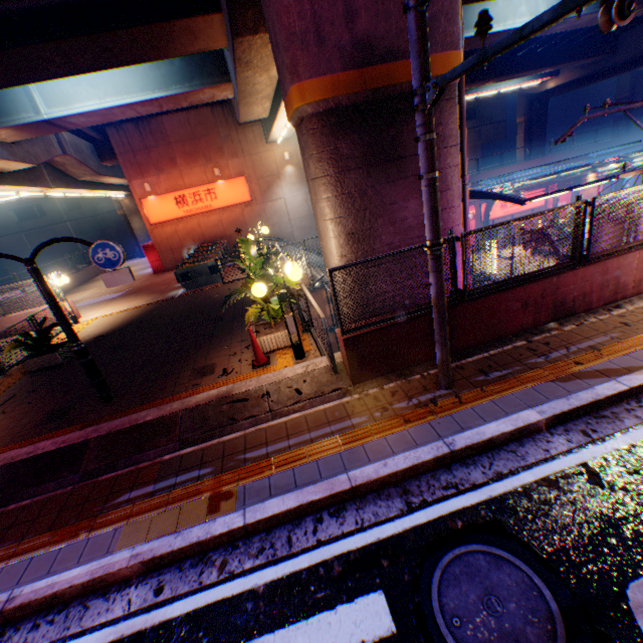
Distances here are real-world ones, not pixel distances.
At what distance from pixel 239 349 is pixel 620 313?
26.5 feet

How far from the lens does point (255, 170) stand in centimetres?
2119

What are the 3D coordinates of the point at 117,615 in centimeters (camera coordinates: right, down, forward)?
(-220, 317, 346)

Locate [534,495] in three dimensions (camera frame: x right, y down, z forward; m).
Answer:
(2.43, 1.99, 3.67)

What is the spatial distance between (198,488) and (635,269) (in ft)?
28.9

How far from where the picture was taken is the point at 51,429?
21.4 feet

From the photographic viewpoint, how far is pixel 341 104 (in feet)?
18.8

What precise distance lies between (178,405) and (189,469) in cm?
161

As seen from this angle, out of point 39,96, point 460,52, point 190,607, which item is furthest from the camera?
point 39,96

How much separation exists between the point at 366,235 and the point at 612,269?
479 cm

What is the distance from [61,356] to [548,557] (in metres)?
12.0

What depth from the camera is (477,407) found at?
4.80 meters

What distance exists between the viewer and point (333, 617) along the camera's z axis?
3051 millimetres

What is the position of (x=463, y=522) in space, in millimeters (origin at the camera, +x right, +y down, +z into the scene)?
(1577, 2235, 3566)

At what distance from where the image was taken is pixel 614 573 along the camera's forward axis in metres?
2.90

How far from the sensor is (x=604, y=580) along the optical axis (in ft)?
9.43

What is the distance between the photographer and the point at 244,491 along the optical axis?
14.2 feet

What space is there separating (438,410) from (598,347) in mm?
3103

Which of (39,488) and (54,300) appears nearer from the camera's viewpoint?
(39,488)

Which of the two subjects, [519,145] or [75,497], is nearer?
[75,497]

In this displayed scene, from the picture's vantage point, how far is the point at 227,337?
8.98 meters

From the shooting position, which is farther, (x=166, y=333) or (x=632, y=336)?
(x=166, y=333)

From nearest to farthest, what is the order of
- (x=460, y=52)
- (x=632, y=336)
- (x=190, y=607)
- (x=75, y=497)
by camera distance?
(x=190, y=607), (x=75, y=497), (x=632, y=336), (x=460, y=52)
